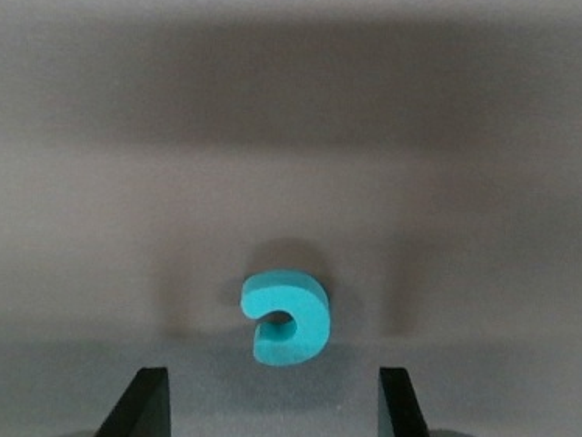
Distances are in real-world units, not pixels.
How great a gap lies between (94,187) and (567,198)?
114mm

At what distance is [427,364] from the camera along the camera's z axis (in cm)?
16.6

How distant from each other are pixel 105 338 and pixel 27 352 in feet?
0.072

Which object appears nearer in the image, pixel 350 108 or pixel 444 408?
pixel 350 108

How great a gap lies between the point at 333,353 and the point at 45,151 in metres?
0.089

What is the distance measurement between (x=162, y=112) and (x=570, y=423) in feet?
0.464

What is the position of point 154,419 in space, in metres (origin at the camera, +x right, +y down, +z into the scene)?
(-0.033, 0.048, 0.150)

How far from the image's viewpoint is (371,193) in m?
0.145

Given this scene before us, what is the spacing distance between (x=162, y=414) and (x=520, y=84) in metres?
0.120

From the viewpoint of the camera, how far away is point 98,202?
147 millimetres

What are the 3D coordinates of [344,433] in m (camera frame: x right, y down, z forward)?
(0.015, 0.061, 0.176)

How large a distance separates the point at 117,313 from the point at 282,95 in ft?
0.238

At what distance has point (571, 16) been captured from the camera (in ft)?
0.414

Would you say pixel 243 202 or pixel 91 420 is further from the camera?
pixel 91 420

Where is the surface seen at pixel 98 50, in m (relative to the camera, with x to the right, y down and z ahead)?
(-0.042, -0.037, 0.132)

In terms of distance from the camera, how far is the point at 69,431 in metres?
0.178

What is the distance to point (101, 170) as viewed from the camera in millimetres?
144

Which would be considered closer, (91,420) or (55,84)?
(55,84)

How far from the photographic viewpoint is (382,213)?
14.7 centimetres

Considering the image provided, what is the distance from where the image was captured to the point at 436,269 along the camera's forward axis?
15.3cm

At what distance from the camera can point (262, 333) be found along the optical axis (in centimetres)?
15.7
